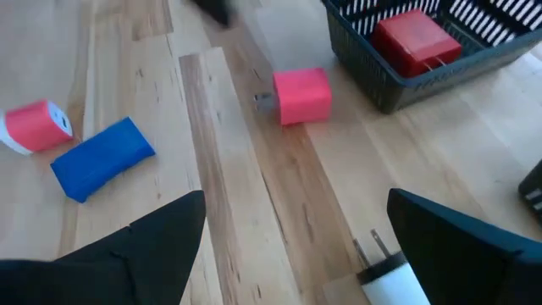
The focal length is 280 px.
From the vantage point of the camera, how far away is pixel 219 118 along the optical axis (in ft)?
0.753

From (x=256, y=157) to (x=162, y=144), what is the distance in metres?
0.077

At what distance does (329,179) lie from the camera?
19.7 centimetres

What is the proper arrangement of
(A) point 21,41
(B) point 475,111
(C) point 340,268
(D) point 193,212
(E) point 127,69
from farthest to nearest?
(A) point 21,41
(E) point 127,69
(B) point 475,111
(C) point 340,268
(D) point 193,212

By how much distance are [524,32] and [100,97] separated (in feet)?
1.204

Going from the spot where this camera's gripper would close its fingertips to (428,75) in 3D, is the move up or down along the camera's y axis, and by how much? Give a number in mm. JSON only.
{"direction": "up", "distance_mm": 67}

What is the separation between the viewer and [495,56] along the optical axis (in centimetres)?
18.8

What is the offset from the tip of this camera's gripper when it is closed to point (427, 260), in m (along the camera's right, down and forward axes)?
(0.036, 0.014, -0.025)

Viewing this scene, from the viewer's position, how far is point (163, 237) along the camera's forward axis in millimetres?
73

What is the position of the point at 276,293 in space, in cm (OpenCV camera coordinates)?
(0.0, 8.3, 16.2)

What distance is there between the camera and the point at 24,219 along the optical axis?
0.192 metres

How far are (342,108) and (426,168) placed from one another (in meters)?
0.079

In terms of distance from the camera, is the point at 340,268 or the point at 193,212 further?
the point at 340,268

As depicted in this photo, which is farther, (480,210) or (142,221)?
(480,210)

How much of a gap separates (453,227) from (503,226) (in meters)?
0.145

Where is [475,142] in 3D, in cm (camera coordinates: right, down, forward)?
(15.2, -0.8, 20.7)

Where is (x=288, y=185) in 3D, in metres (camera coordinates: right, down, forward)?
(0.009, 0.023, 0.196)

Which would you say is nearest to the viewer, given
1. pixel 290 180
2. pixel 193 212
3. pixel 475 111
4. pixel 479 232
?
pixel 479 232

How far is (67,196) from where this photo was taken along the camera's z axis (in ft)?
0.655

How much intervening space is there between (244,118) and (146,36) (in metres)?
0.158

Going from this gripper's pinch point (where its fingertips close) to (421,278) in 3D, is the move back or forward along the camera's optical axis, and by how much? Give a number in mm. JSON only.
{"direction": "back", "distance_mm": 22}

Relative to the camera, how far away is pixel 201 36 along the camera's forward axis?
0.284 metres

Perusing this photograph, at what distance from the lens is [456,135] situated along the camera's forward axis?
0.210 metres

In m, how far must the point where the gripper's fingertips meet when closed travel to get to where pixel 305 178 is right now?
0.090

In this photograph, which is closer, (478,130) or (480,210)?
(480,210)

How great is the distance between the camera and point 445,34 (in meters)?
0.222

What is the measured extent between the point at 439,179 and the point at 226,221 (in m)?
0.152
